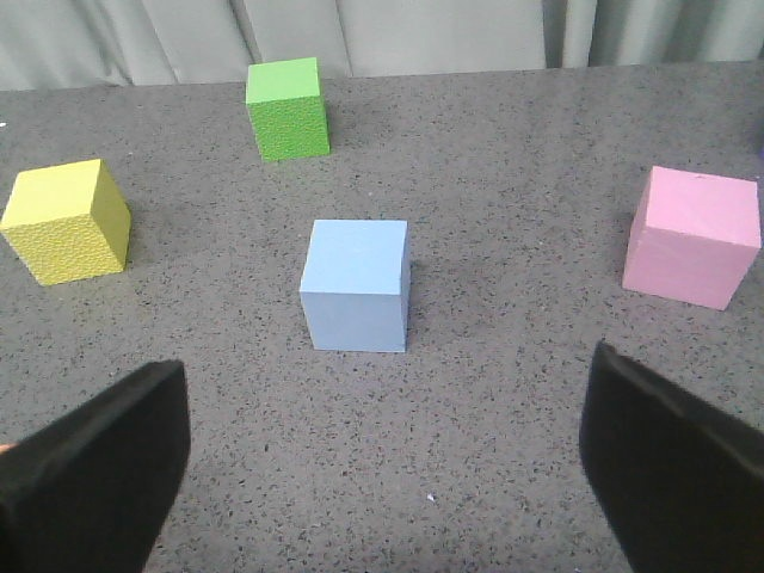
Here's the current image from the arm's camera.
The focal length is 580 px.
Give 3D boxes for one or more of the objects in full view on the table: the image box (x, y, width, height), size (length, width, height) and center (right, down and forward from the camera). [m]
- light blue cube: [300, 220, 111, 132]; [0.061, 0.057, 0.062]; [-0.013, 0.003, 0.373] m

